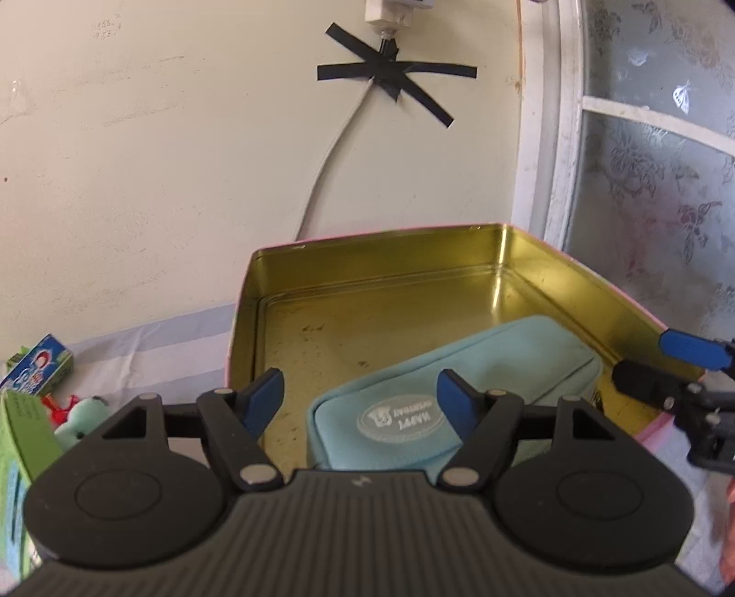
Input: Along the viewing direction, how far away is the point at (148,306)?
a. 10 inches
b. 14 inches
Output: b
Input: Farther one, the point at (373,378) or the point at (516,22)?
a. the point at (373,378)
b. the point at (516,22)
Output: b
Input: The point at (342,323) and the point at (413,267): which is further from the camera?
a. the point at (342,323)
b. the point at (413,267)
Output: b
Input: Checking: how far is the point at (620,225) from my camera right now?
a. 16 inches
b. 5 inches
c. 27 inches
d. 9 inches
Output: a
